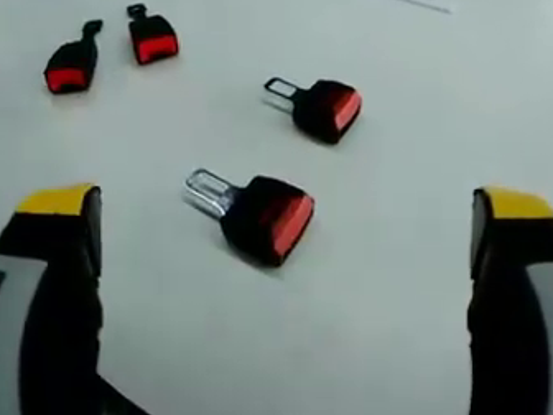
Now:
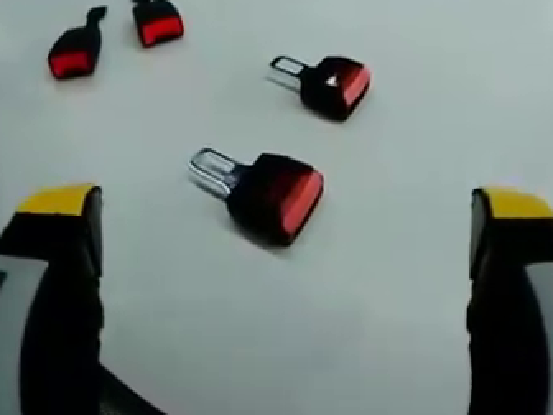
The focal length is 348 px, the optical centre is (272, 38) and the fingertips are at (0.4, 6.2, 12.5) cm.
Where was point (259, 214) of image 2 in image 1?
[252, 236]
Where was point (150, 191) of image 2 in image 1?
[146, 209]
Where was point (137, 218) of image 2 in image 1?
[134, 233]
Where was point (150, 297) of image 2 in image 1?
[147, 309]
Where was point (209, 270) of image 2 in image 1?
[204, 288]
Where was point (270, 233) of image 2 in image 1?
[262, 254]
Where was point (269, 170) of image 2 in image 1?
[261, 193]
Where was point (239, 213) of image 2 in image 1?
[232, 234]
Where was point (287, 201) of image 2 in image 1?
[278, 224]
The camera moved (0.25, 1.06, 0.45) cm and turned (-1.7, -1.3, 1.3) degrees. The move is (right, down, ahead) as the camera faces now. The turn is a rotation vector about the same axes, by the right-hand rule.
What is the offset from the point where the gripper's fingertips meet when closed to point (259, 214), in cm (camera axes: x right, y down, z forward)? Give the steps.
In image 1: (252, 236)
Lens distortion: too large to triangulate
Depth ≈ 18.0 cm
Right of the camera ≈ -0.8 cm
Down from the camera ≈ 10.0 cm
From the fingertips = (right, down, depth) - fingertips = (-0.8, 10.0, 18.0) - (0.4, 6.2, 12.5) = (-1.2, 3.8, 5.5) cm
Between the fingers? no
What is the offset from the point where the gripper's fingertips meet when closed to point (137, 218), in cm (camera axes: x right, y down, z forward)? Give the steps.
In image 1: (134, 233)
Lens distortion: too large to triangulate
Depth ≈ 19.5 cm
Right of the camera ≈ -8.9 cm
Down from the camera ≈ 11.8 cm
From the fingertips = (right, down, depth) - fingertips = (-8.9, 11.8, 19.5) - (0.4, 6.2, 12.5) = (-9.3, 5.6, 7.0) cm
Between the fingers? no
